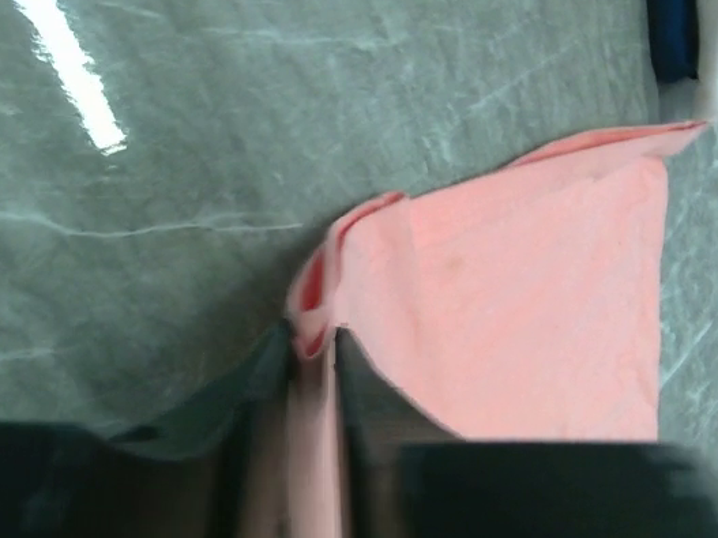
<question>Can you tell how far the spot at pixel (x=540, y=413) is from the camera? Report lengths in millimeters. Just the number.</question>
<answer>332</answer>
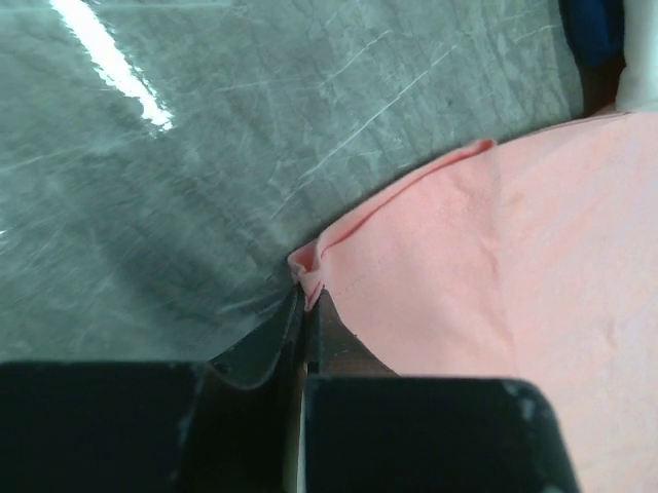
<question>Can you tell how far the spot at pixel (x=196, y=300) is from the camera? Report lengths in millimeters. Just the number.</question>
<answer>142</answer>
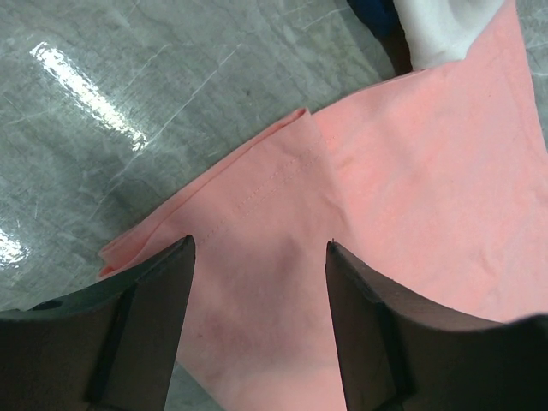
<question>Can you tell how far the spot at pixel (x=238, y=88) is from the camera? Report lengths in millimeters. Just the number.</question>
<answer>166</answer>
